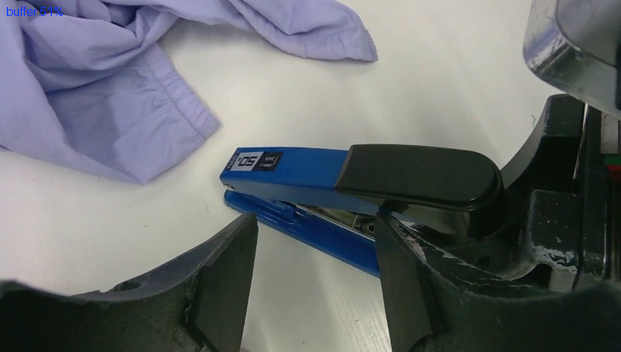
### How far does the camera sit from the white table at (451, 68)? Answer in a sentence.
The camera sees the white table at (451, 68) at a depth of 0.271 metres.

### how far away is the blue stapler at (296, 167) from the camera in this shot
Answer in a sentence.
Looking through the camera, the blue stapler at (296, 167) is about 0.159 metres away.

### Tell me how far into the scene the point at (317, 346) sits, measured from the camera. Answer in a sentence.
The depth of the point at (317, 346) is 0.192 metres.

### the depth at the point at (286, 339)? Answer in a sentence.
The point at (286, 339) is at a depth of 0.193 metres.

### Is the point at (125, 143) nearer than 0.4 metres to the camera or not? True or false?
True.

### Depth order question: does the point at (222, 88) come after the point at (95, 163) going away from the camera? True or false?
True.

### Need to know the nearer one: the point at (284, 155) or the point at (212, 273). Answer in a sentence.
Depth-wise, of the point at (284, 155) and the point at (212, 273), the nearer is the point at (212, 273).

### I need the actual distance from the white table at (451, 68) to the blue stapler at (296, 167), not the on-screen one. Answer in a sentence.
The straight-line distance between the white table at (451, 68) and the blue stapler at (296, 167) is 0.186 metres.

